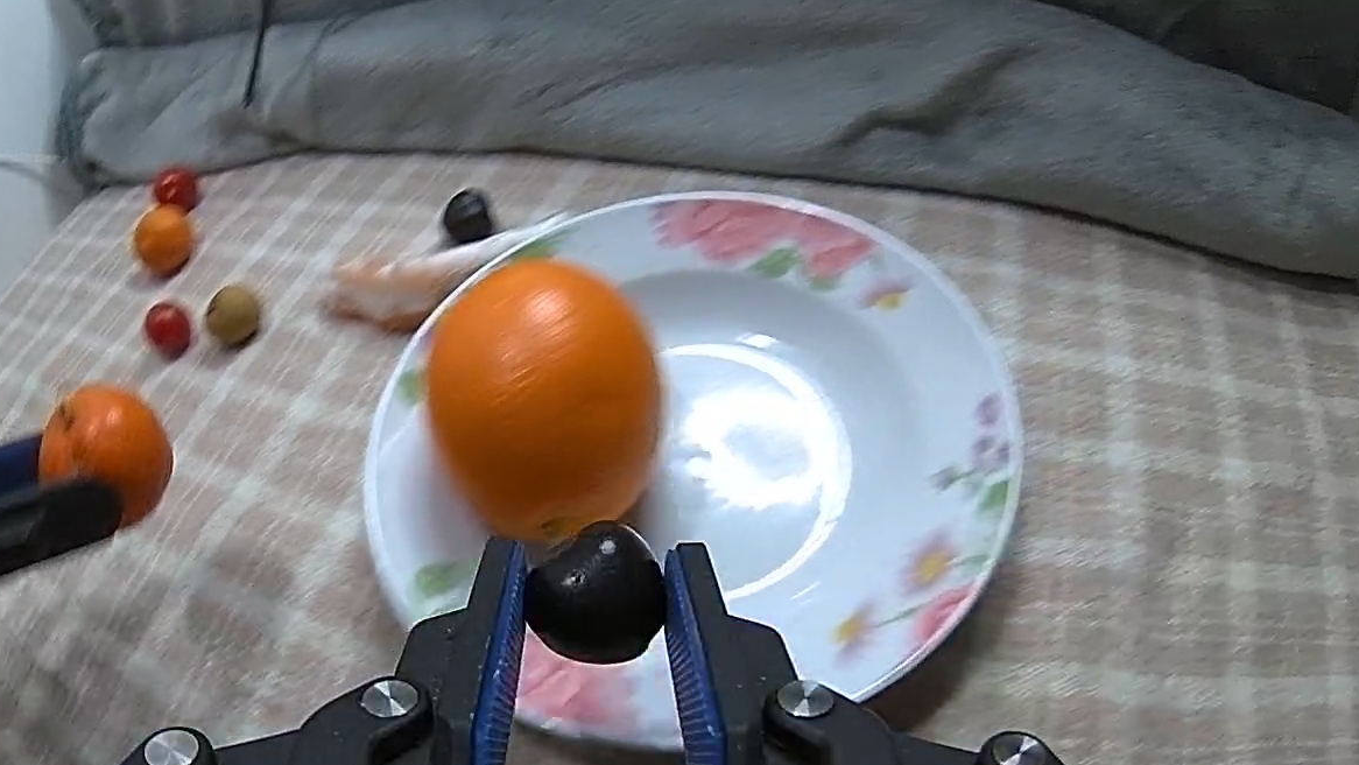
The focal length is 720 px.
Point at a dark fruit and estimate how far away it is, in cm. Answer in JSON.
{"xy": [596, 590], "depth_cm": 11.1}
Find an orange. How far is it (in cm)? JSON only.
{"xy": [543, 398], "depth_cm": 16.0}
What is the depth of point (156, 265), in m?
0.337
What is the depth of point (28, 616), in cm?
21.3
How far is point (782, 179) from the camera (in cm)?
29.4
